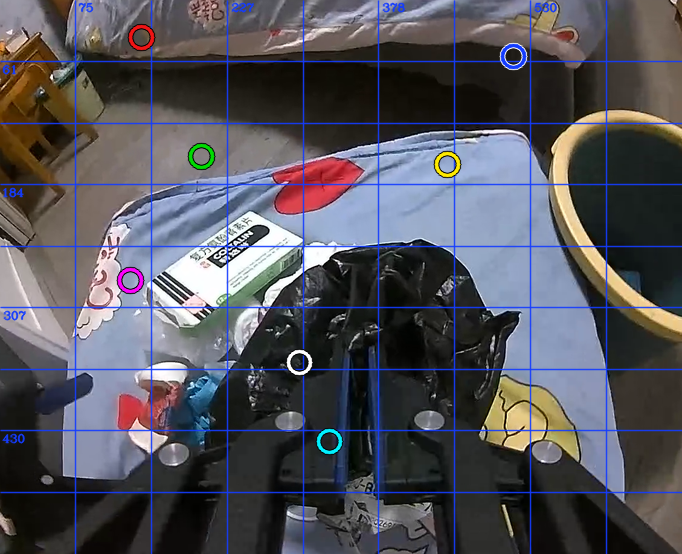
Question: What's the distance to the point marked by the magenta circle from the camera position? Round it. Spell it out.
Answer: Thirty-seven centimetres

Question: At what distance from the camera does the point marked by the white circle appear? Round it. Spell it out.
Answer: Fourteen centimetres

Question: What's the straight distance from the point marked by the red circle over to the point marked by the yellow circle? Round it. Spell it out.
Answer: One hundred thirteen centimetres

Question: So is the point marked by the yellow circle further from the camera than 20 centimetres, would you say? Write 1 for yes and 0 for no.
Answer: 1

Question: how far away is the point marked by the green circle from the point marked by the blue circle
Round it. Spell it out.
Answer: Seventy-three centimetres

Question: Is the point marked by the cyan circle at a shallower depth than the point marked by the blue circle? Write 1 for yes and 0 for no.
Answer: 1

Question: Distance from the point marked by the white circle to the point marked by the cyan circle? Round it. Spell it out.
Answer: Six centimetres

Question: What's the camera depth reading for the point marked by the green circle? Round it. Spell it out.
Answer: Eighty-four centimetres

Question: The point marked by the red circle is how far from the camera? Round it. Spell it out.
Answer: Eighty-eight centimetres

